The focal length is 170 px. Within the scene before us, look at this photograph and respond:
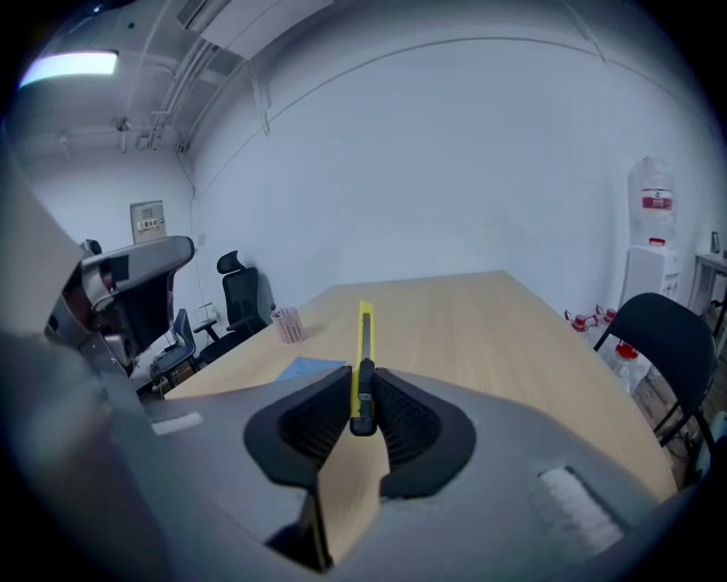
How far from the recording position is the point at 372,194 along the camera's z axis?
0.835 metres

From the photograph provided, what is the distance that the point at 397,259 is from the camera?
2.962ft

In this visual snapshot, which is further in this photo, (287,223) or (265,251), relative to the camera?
(265,251)

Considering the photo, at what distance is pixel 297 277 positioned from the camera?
120.6 cm

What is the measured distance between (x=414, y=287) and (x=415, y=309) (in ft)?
0.752

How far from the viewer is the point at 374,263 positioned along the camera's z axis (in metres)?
0.955

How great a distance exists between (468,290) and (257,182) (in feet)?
5.045

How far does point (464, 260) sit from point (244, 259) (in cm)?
171.9

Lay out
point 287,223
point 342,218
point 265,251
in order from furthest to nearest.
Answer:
point 265,251, point 287,223, point 342,218

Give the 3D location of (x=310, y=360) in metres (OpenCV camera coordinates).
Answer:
(-0.129, 0.177, 0.380)

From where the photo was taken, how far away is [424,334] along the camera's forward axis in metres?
0.409

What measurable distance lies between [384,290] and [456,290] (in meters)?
0.320

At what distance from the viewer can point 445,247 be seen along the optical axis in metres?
0.788

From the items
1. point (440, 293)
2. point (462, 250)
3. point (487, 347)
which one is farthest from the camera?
point (462, 250)

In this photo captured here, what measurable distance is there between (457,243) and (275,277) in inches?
51.10

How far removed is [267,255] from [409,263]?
1.087 meters

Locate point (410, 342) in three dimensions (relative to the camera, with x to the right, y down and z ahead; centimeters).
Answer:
(11.0, 13.4, 39.2)

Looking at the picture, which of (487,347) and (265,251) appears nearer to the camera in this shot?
(487,347)

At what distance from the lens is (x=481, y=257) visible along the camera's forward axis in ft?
2.418

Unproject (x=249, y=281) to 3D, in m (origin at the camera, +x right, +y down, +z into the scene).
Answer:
(-0.983, -0.048, 1.298)

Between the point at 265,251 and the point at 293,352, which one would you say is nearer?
the point at 293,352

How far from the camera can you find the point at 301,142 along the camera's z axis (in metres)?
0.853

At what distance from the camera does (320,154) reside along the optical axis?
0.843 metres
